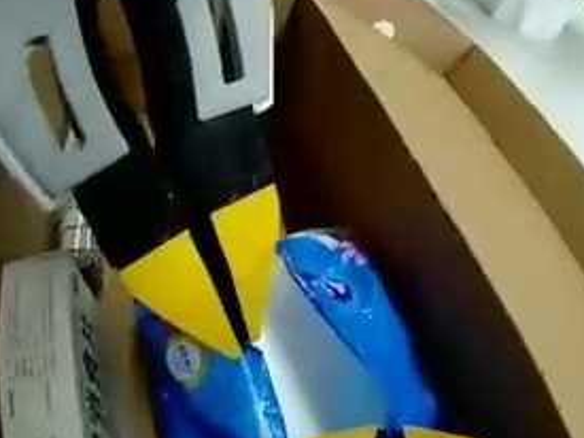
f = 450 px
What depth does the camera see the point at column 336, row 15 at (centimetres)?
About 24.1 centimetres.
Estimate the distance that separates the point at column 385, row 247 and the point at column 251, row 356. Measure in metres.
Approximately 0.069 metres.
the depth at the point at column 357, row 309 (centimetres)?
Somewhere near 14.6 centimetres.
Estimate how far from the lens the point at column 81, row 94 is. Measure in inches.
It's 3.5 inches away.
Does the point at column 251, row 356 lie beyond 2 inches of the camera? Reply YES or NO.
YES
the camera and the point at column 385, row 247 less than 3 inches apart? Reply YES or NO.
NO
